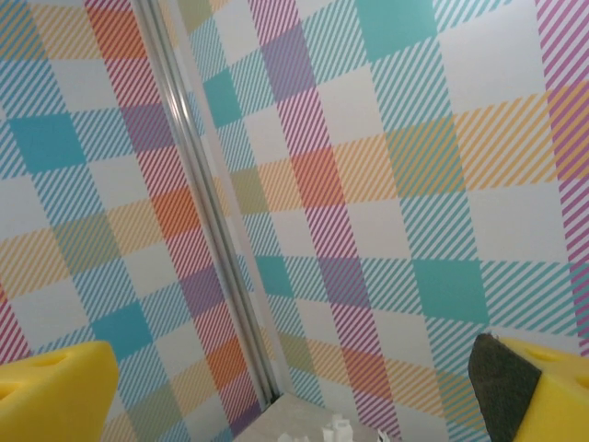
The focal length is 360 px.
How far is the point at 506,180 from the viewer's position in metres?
0.388

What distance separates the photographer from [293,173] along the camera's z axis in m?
0.602

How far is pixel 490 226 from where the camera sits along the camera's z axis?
414 mm

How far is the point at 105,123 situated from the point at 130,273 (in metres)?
0.276

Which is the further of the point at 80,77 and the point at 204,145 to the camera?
the point at 204,145

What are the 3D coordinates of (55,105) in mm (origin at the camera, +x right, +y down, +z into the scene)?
(-389, -194, 594)

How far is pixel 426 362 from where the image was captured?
1.757 ft

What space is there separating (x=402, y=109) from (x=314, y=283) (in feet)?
1.109

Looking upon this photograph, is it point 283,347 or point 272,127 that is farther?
point 283,347

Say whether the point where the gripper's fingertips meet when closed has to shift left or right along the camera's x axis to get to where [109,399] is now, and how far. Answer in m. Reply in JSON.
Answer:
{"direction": "left", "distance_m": 0.047}

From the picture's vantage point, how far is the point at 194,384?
2.436 feet

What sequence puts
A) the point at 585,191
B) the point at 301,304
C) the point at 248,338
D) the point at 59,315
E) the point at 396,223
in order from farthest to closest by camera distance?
the point at 248,338 → the point at 301,304 → the point at 59,315 → the point at 396,223 → the point at 585,191

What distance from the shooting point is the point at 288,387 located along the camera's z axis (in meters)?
0.823

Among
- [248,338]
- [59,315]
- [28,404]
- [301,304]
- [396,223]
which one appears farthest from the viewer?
[248,338]

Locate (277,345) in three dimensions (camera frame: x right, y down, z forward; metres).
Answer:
(-0.028, 0.273, 0.799)

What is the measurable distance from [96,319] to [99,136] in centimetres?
32.1

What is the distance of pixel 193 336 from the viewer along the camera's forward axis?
0.747 metres

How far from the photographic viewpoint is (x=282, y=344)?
78.6 centimetres

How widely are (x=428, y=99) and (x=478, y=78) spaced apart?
0.183 ft

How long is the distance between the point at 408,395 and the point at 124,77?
0.755 meters

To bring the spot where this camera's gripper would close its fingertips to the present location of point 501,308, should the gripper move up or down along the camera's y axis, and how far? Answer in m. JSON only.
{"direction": "down", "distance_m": 0.069}

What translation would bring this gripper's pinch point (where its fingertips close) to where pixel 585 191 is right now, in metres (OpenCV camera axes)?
(0.283, -0.064, 0.252)

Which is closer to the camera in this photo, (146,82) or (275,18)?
(275,18)

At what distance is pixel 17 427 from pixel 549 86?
0.435 meters

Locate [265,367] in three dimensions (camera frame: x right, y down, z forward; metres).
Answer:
(-0.058, 0.340, 0.843)

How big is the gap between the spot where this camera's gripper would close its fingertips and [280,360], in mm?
771

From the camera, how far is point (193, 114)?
0.740 metres
